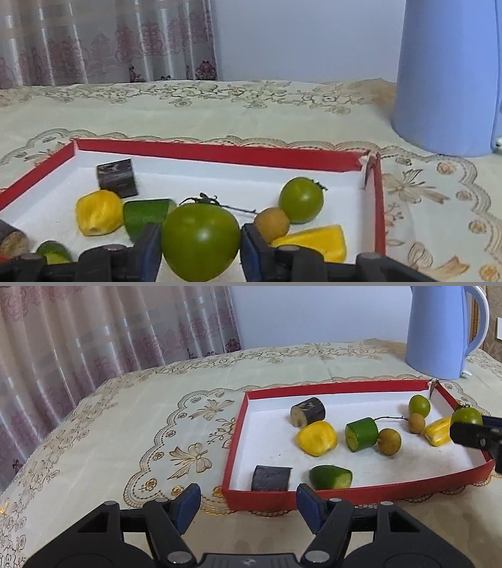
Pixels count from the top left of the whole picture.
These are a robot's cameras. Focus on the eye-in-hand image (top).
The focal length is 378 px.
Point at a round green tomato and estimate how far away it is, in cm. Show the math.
Position in the image: (200, 242)
Edge pixels: (168, 265), (231, 212)
Apparent size = √((231 − 168)² + (265 − 212)²) = 82 px
Real size ≈ 3.1 cm
Distance from the camera = focal length × real size / apparent size = 378 × 3.1 / 82 = 14.3 cm
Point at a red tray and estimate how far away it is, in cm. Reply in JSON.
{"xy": [222, 152], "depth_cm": 35.8}
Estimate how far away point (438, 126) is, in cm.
35.7
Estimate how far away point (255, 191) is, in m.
0.34
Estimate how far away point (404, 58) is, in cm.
39.3
